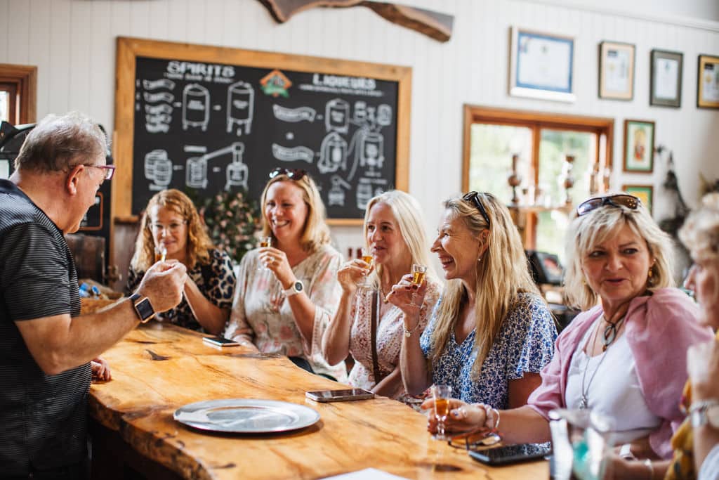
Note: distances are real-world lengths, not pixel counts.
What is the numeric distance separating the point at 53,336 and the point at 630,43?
5.99 metres

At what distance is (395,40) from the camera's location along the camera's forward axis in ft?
18.9

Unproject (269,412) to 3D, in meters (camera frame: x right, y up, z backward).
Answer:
(-0.23, -0.44, -1.92)

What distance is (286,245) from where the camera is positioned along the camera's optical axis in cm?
362

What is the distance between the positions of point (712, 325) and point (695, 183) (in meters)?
6.11

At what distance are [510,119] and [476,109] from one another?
404mm

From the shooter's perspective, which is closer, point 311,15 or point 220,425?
point 220,425

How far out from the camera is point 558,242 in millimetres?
6605

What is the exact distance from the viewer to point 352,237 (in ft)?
18.7

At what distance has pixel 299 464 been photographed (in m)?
1.54

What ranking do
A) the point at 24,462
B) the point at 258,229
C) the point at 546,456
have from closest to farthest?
the point at 546,456 < the point at 24,462 < the point at 258,229

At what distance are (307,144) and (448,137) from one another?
3.87 feet

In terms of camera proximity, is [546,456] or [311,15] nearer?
[546,456]

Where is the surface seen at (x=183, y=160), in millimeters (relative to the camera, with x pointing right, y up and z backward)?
(-1218, 549, -5148)

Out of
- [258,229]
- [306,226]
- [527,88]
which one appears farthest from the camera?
[527,88]

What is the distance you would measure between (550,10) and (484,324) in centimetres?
464

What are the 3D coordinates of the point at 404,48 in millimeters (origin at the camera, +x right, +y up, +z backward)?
(348, 1491, -5805)

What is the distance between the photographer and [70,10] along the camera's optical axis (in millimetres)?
4793

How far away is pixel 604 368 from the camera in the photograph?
5.99 ft

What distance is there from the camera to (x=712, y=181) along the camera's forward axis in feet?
22.5

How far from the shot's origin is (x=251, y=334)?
352cm

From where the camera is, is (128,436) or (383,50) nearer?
(128,436)

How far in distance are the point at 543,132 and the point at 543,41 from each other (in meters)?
0.77
